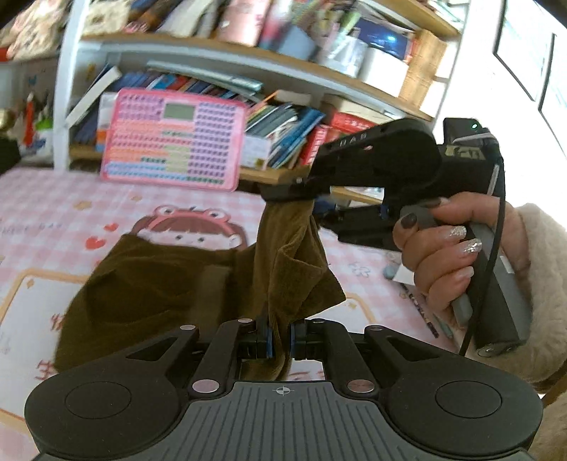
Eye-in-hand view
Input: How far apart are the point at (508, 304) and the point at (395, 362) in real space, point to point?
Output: 88 mm
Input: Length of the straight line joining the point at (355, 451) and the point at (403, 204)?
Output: 168 mm
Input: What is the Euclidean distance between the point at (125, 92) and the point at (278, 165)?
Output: 433 mm
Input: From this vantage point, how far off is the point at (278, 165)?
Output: 676 mm
